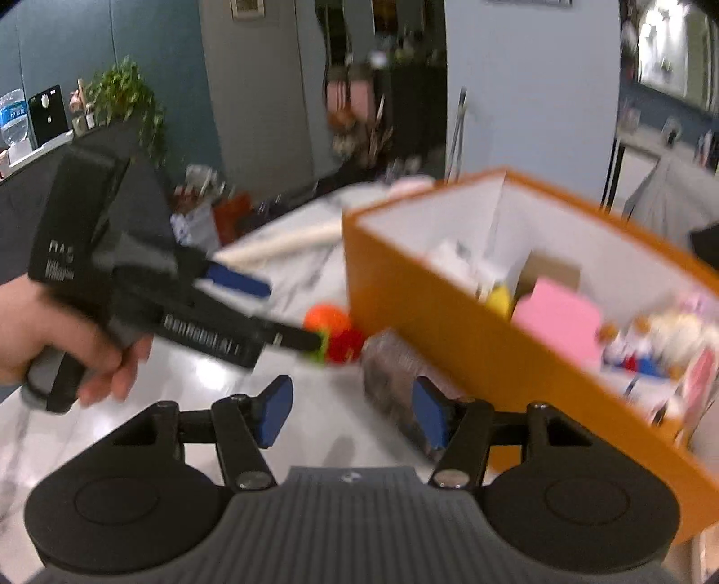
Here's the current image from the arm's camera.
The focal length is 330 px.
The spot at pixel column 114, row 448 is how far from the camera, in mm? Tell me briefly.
Approximately 55 mm.
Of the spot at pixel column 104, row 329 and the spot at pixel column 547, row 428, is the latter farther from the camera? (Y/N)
N
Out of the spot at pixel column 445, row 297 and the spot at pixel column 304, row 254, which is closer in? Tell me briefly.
The spot at pixel column 445, row 297, I think.
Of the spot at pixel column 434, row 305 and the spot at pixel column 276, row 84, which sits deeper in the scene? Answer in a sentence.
The spot at pixel column 276, row 84 is further away.
